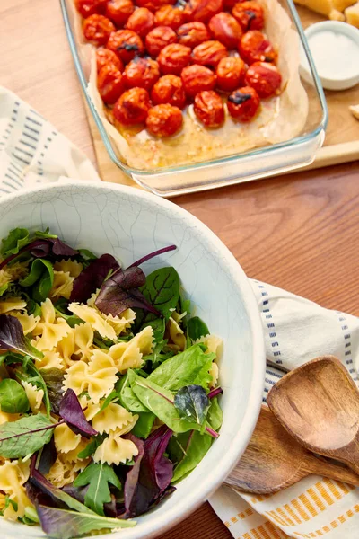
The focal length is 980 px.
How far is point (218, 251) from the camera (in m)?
0.533
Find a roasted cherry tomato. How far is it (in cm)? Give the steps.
Location: (257, 48)
Opposite edges: (240, 39), (275, 60)
Size in the image = sqrt((275 - 240)^2 + (60 - 39)^2) = 41 px
Real size: about 3.6 cm
Distance from the camera = focal length * real size / size in the image = 980 * 3.6 / 41 = 86.0 cm
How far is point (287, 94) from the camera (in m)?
0.833
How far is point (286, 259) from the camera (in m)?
0.719
